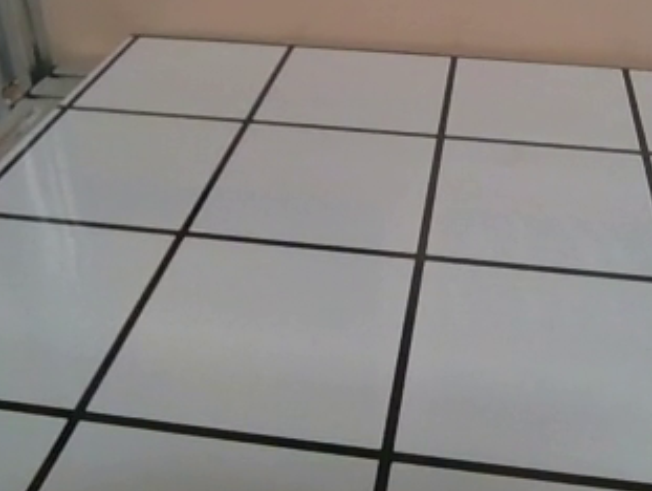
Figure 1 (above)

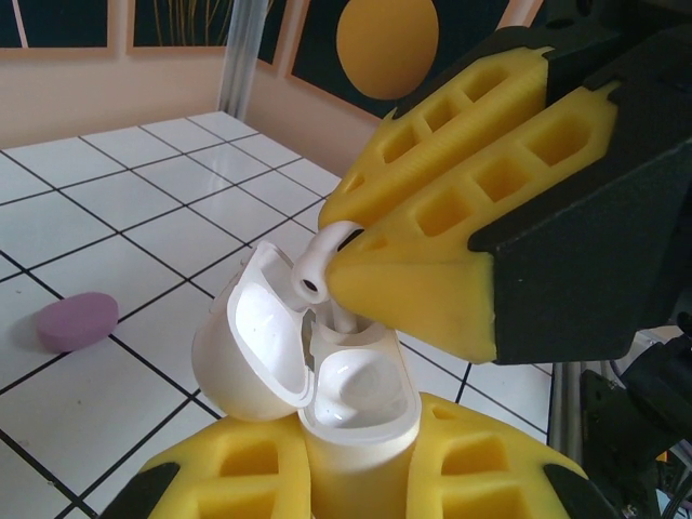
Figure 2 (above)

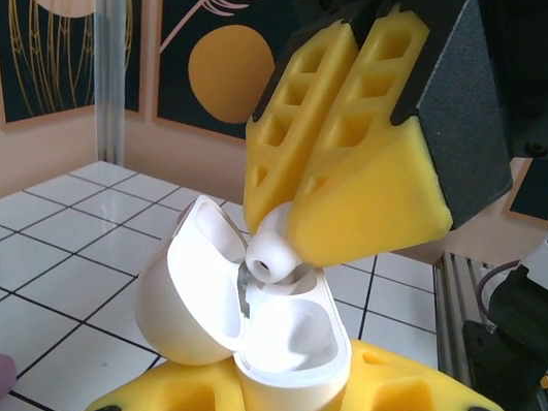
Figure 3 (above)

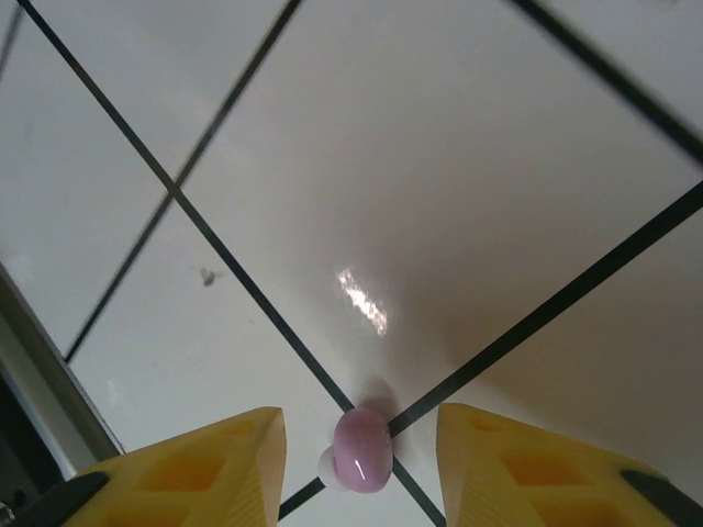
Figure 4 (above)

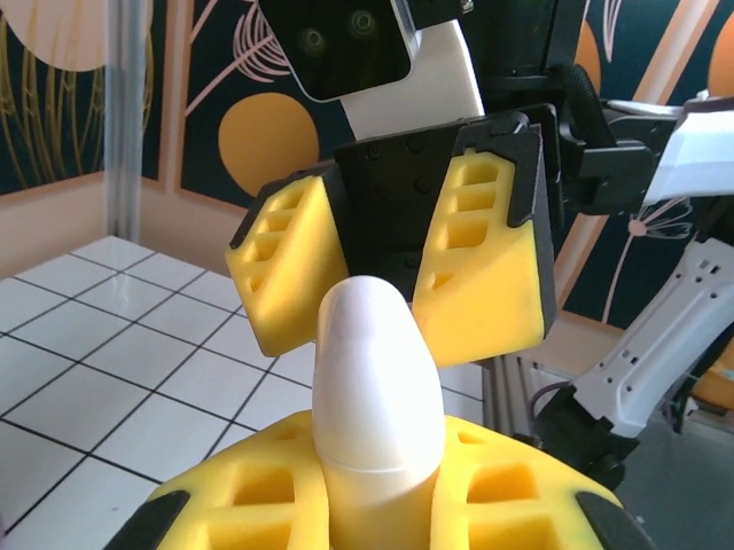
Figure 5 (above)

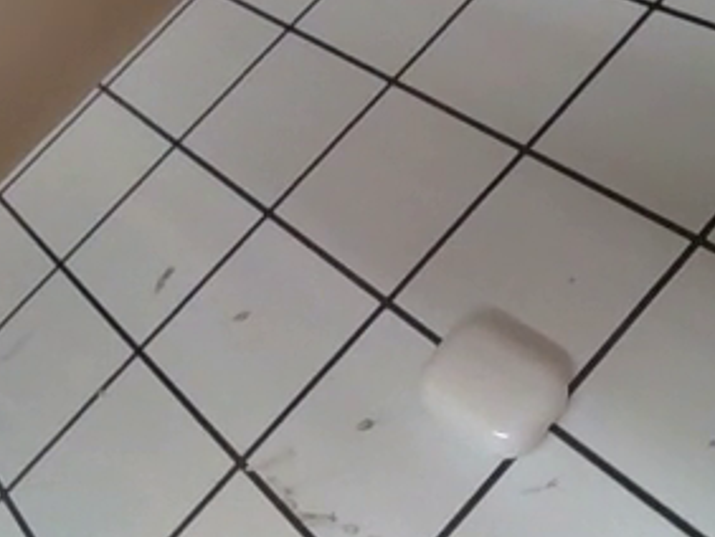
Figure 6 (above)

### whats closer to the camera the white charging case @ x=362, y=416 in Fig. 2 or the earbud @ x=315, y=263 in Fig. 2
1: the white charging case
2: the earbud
1

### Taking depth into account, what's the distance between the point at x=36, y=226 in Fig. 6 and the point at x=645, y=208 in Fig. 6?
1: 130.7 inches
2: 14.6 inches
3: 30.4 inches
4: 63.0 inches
2

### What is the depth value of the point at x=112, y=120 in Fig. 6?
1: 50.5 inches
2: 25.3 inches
2

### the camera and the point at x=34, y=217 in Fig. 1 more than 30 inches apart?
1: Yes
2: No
2

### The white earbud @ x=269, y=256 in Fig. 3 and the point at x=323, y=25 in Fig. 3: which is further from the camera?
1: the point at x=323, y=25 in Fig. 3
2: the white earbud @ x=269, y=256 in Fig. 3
1

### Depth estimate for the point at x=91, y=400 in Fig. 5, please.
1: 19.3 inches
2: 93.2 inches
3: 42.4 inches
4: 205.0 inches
1

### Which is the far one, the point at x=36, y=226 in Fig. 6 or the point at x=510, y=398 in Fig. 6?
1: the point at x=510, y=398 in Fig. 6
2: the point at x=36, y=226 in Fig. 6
2

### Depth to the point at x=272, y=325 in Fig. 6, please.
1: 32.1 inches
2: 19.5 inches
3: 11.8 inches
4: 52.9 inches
2

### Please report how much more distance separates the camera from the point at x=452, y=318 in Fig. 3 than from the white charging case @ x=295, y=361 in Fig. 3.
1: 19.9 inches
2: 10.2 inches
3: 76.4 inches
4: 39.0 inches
1

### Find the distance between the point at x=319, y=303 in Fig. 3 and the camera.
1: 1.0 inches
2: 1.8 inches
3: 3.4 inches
3

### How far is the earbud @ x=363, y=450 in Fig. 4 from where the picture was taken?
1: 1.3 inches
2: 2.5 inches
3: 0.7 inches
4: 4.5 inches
4

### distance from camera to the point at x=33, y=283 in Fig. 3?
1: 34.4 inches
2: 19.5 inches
2

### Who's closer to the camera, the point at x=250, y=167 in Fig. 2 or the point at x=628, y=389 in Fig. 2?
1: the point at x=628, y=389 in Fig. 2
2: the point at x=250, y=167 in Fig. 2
1

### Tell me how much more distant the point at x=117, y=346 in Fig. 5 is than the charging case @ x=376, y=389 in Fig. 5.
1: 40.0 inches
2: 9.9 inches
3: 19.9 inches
3

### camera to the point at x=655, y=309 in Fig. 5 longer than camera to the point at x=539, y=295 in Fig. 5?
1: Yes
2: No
1

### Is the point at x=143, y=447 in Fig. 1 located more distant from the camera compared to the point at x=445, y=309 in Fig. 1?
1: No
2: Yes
1

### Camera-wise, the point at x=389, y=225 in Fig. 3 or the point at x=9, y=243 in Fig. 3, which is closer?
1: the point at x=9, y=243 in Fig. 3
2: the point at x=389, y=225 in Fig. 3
2

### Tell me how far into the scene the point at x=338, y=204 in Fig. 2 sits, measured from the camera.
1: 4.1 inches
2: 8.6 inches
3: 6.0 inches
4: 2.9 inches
1

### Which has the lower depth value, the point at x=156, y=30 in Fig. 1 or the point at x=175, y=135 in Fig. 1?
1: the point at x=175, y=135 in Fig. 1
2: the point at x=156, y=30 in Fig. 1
1

